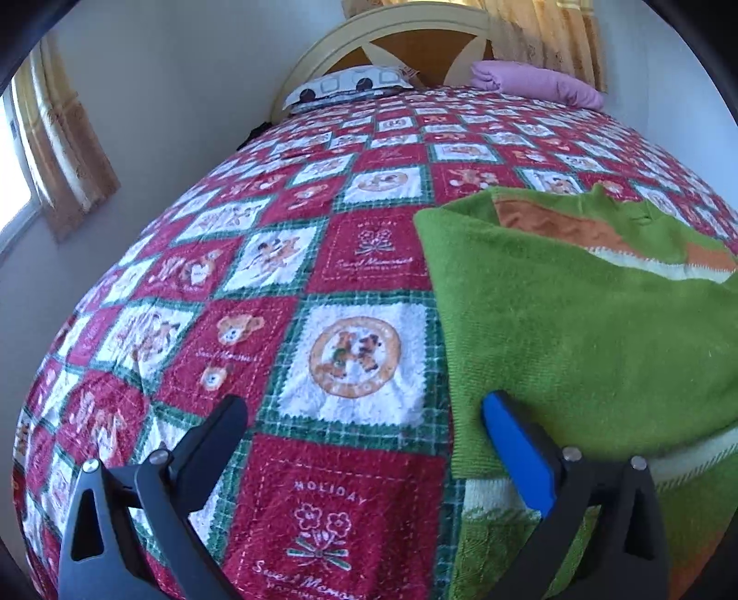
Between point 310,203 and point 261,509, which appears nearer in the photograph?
point 261,509

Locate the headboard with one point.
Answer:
[415,27]

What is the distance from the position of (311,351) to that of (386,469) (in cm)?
7.5

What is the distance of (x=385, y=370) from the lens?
5.26 inches

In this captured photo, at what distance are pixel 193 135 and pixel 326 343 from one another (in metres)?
1.84

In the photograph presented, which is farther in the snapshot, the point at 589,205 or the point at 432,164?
the point at 432,164

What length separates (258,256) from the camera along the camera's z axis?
0.23 meters

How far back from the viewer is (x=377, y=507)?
91 millimetres

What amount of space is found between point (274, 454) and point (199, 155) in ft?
6.06

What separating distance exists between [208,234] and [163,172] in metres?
1.37

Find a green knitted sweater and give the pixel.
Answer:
(576, 323)

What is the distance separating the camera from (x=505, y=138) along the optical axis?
346 mm

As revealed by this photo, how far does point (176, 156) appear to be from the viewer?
1164mm

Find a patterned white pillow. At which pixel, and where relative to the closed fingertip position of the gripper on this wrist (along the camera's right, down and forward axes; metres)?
(350, 85), offset (-0.045, -1.050, 0.819)

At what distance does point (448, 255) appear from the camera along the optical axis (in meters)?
0.16

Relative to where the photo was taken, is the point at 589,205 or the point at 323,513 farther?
the point at 589,205

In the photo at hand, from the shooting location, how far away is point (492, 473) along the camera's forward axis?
0.287ft

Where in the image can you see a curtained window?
(27, 153)

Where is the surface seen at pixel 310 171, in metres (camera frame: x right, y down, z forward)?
(-0.070, -0.202, 0.357)

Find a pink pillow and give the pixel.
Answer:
[539,83]

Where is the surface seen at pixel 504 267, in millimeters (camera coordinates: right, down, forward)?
(81, -27, 143)

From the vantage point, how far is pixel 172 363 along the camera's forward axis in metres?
0.17
